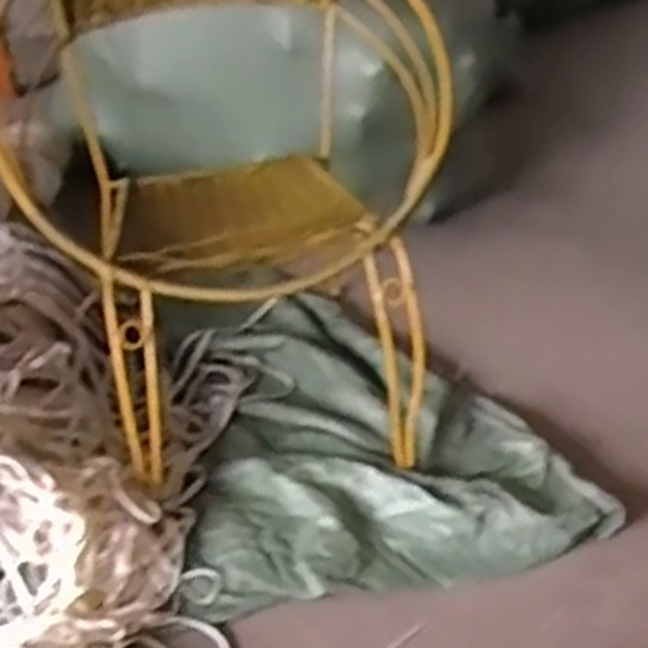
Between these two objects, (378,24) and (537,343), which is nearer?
(378,24)

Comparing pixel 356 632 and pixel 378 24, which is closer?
pixel 356 632

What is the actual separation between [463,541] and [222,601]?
276mm

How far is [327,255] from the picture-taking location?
44.01 inches

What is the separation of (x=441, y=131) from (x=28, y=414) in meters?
0.55

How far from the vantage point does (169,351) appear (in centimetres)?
137.8

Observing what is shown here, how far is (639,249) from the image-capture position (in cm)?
157.0

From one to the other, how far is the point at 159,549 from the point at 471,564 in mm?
350

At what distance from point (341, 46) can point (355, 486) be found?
56.4cm

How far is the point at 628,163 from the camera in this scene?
156.2 cm

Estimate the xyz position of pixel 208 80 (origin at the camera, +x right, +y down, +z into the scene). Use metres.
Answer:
(-0.161, -0.340, 1.452)

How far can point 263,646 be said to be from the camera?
3.586ft

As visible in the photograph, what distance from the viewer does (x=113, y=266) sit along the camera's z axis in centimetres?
104.9

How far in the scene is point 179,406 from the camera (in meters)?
1.33

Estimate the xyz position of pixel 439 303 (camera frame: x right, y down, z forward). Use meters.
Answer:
(0.161, -0.028, 1.451)

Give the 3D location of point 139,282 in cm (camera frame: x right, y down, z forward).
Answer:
(-18.7, -4.2, 105.7)

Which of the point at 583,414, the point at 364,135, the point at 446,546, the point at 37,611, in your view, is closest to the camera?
the point at 37,611

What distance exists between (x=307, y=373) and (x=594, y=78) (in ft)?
3.35

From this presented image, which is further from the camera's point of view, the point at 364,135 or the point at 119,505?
the point at 364,135

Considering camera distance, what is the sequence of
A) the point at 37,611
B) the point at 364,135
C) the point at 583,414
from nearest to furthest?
the point at 37,611 → the point at 583,414 → the point at 364,135

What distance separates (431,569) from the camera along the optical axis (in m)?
1.20

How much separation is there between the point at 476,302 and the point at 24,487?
2.296ft

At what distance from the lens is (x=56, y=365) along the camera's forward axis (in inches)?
44.80
